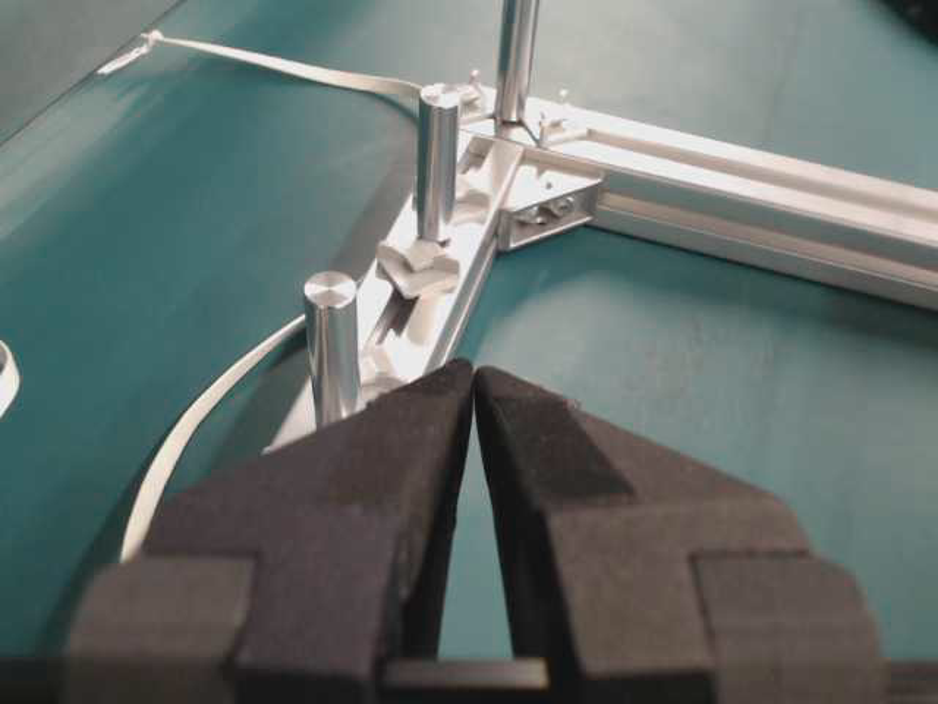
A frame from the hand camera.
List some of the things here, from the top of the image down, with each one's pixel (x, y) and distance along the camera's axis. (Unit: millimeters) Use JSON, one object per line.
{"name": "metal cylinder", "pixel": [519, 22], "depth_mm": 309}
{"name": "metal cylinder", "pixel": [438, 103], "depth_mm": 258}

